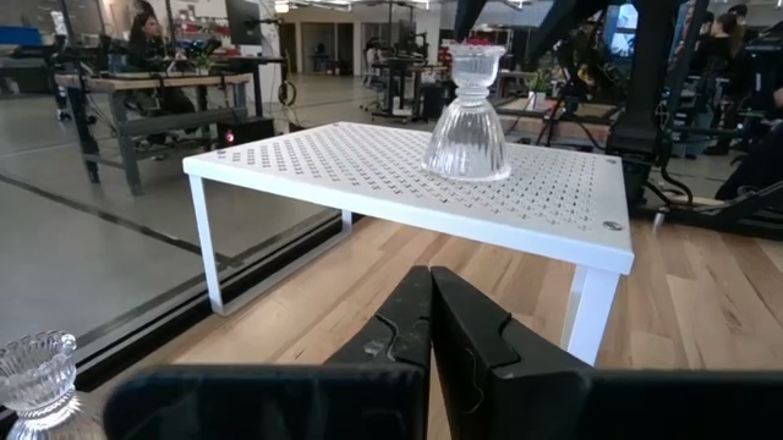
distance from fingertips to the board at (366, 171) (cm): 20.9
